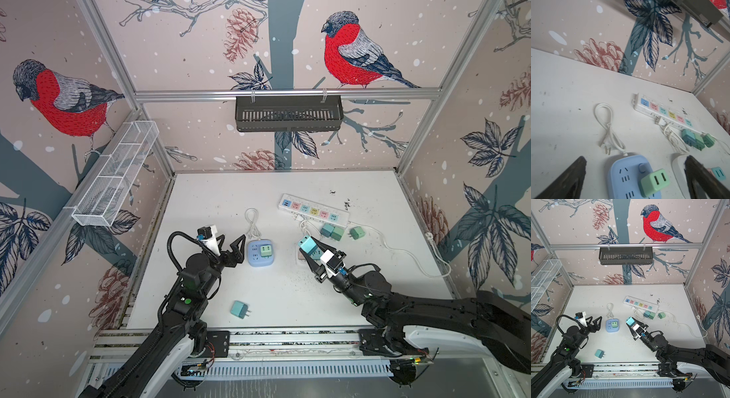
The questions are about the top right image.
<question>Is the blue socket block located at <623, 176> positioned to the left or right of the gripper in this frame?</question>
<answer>Left.</answer>
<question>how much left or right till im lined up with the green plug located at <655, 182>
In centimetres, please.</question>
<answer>Right by 3.7 centimetres.</answer>
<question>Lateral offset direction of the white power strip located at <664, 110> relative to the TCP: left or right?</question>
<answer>Right.</answer>
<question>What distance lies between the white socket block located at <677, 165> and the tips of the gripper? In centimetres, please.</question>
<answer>About 26.9 centimetres.</answer>
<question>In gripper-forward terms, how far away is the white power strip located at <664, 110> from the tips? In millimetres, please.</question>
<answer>About 324 millimetres.</answer>
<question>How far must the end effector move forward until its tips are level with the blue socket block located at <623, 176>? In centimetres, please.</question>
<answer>About 7.0 centimetres.</answer>
